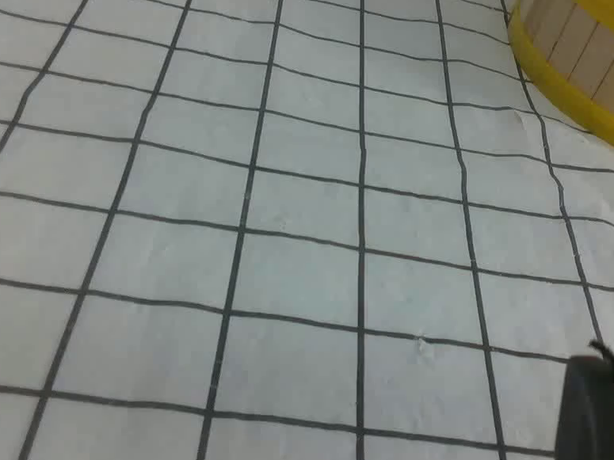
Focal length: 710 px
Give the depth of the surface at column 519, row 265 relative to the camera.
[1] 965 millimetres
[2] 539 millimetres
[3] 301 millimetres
3
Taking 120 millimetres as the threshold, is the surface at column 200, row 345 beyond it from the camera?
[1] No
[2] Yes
2
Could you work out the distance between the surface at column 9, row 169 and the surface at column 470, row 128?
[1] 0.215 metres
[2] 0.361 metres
1
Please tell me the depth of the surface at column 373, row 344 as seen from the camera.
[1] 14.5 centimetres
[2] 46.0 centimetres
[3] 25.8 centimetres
3
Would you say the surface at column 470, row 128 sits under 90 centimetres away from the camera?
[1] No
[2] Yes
2
